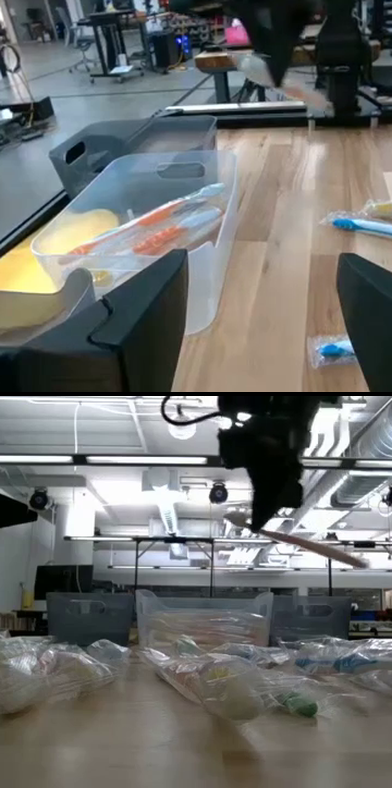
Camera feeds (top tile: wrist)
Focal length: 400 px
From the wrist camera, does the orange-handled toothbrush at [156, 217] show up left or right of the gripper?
left
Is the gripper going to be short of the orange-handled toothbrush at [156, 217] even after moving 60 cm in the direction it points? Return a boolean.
False
